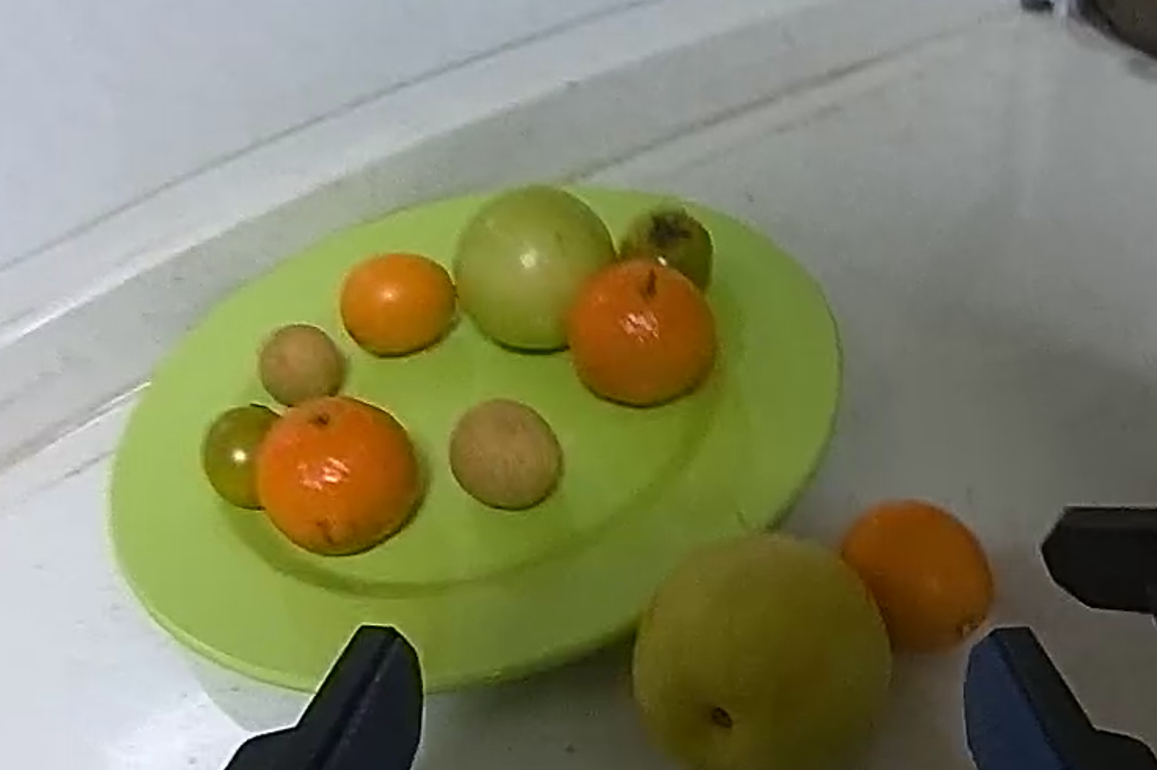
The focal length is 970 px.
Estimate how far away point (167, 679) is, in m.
0.21
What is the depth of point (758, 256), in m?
0.30
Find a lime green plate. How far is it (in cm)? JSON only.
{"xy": [488, 590], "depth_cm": 21.9}
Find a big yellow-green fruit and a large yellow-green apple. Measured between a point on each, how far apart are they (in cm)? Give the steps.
Big yellow-green fruit: pixel (760, 646), depth ≈ 16.3 cm
Large yellow-green apple: pixel (541, 242), depth ≈ 27.6 cm
Gap in the image plane ≈ 10.3 cm
Depth gap = 27.6 - 16.3 = 11.3 cm
Straight-line distance = √(gap in the image plane² + depth gap²) = √(10.3² + 11.3²) = 15.3 cm
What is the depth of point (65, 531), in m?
0.26
